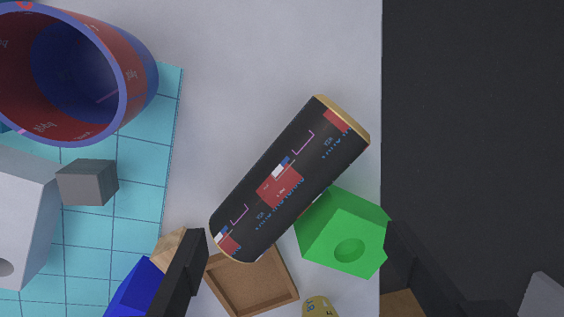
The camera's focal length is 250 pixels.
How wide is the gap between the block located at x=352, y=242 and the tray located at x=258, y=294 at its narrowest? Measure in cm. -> 2.4 centimetres.
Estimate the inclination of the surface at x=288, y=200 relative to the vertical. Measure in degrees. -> 88°.
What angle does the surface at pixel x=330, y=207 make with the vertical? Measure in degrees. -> 0°.
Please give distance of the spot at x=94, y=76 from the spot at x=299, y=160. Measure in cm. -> 14.7 centimetres.
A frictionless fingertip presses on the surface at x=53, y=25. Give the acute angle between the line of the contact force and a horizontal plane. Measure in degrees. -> 3°.
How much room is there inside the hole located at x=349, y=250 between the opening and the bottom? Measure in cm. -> 0.9 centimetres.
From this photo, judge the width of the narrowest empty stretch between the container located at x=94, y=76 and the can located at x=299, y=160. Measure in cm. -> 8.1 centimetres.
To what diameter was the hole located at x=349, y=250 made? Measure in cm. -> 2.7 centimetres.
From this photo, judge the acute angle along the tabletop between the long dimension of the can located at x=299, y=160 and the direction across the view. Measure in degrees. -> 50°.
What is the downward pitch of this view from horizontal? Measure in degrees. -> 65°.
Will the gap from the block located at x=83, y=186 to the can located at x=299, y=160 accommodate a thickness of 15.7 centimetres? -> No.
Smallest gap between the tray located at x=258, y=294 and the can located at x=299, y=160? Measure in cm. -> 1.4 centimetres.
